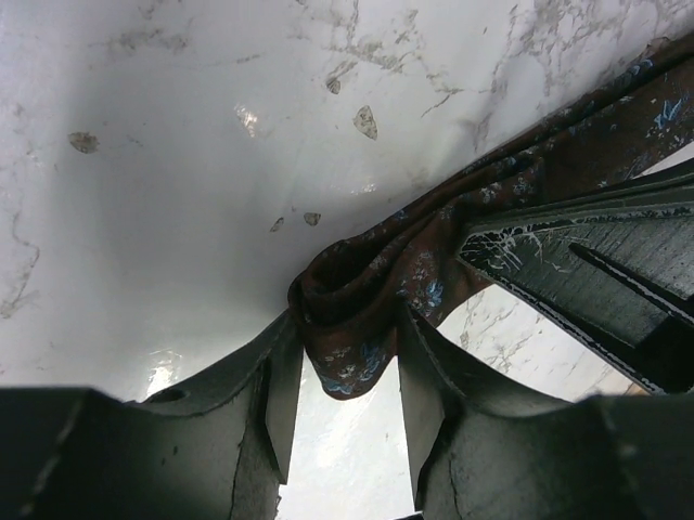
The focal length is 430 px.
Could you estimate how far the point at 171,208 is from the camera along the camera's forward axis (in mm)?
113

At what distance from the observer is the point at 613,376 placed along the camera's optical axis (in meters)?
0.346

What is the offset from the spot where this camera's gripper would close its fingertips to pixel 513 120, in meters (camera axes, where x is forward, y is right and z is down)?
(0.007, 0.061, -0.071)

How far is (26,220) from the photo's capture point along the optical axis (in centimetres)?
9.8

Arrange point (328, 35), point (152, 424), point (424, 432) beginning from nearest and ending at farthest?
point (152, 424) < point (424, 432) < point (328, 35)

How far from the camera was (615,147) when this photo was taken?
0.169 m

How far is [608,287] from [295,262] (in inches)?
3.86

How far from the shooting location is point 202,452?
0.054 metres

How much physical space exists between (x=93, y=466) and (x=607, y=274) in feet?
0.444

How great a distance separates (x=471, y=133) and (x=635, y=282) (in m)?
0.071

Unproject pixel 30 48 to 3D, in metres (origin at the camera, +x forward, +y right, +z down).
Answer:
(0.084, -0.065, -0.043)

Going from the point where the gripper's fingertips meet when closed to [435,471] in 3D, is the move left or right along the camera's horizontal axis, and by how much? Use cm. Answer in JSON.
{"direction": "right", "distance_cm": 1.7}

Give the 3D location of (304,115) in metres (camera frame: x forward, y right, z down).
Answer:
(0.118, -0.014, -0.041)

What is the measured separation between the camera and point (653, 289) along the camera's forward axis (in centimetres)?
12.4

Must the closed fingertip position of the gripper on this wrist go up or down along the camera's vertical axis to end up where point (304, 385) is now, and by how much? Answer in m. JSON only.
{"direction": "down", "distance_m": 0.031}

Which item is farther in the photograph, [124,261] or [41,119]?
[124,261]

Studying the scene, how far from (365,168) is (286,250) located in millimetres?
37

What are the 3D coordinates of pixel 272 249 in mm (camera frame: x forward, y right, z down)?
(134, -25, -4)

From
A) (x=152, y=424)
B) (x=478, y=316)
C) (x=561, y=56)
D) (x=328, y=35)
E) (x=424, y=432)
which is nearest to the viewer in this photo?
(x=152, y=424)

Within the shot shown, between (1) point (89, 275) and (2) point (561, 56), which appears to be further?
(2) point (561, 56)

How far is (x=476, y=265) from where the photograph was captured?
0.472 feet

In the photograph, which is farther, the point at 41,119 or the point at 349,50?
the point at 349,50

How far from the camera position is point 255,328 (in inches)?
5.75

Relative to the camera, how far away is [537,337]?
249mm

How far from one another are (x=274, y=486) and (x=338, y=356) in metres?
0.044

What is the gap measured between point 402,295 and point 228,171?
6.5 cm

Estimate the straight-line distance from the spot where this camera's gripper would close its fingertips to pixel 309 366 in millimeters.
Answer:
33
